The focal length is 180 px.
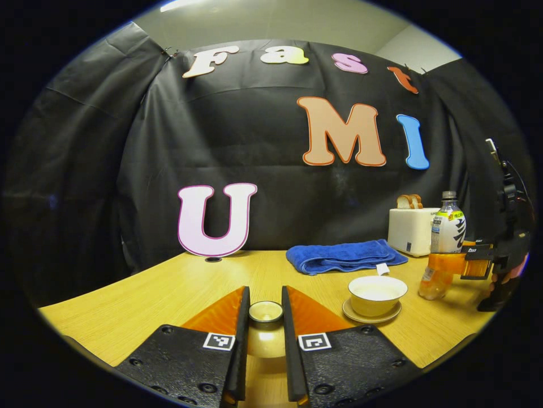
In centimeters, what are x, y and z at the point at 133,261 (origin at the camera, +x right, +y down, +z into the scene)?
(-56.0, 26.3, 54.3)

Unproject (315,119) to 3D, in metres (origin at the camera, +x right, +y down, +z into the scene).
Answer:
(0.162, -0.349, 0.586)

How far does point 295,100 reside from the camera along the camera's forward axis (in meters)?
0.599

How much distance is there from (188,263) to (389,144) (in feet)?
2.877

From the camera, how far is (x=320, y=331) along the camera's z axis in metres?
0.069

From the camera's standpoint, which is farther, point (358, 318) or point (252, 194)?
point (252, 194)

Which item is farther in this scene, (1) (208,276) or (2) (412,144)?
(2) (412,144)

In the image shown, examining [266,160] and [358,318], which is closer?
[358,318]

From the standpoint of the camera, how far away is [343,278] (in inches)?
13.87

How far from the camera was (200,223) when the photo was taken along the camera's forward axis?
581 millimetres

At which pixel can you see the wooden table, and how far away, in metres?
(160, 294), 0.245 metres

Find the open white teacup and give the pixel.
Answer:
(376,292)

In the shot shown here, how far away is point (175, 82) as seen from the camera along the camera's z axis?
61.3cm

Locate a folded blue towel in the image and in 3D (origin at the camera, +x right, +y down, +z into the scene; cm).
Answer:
(344, 256), at (19.8, 15.9, 44.4)

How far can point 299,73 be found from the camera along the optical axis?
60.4cm

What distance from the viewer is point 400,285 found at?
0.586 ft

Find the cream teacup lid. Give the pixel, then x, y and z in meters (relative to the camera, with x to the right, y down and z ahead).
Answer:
(266, 312), at (-0.003, 0.084, 0.103)

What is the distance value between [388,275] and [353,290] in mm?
207

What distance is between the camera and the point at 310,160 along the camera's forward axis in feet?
1.973

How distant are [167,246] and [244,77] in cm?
86.2

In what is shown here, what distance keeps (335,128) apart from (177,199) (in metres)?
0.661
